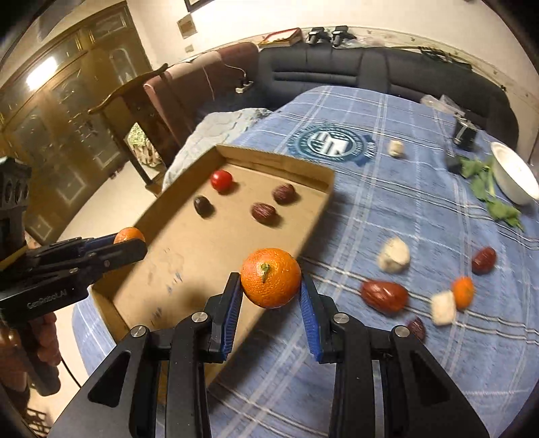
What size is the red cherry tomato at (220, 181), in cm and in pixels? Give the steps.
True size: about 2.9 cm
Edges: (216, 190), (226, 171)
Size in the image = sqrt((226 - 216)^2 + (190 - 171)^2) = 21 px
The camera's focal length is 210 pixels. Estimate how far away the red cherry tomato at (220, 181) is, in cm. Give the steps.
Distance from the camera = focal length * true size / size in the image = 210 * 2.9 / 21 = 29.0 cm
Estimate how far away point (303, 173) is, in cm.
25.5
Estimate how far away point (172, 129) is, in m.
0.891
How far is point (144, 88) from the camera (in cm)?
69.0
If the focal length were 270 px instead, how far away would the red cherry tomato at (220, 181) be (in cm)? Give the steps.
Distance from the camera = focal length * true size / size in the image = 270 * 2.9 / 21 = 37.3 cm
